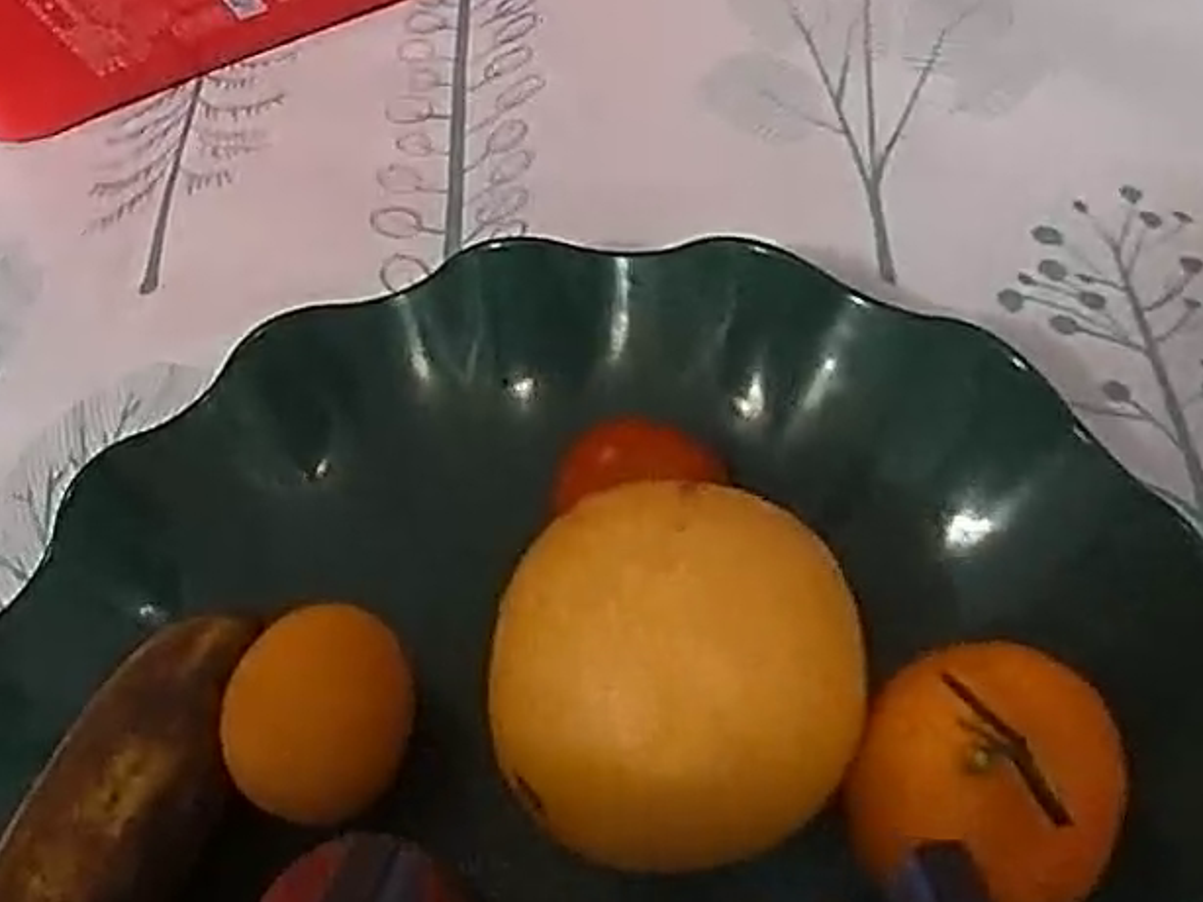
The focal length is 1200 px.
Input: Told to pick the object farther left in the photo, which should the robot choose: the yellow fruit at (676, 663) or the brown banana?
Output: the brown banana
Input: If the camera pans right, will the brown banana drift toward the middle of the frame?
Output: no
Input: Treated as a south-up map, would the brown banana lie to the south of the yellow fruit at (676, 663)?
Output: no
